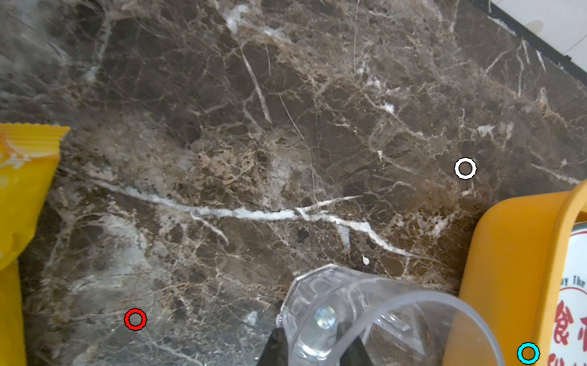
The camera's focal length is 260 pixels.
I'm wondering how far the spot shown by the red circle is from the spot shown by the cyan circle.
8.2 inches
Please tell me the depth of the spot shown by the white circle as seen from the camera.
8.0 inches
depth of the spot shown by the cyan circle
4.7 inches
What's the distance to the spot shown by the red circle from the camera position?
5.6 inches
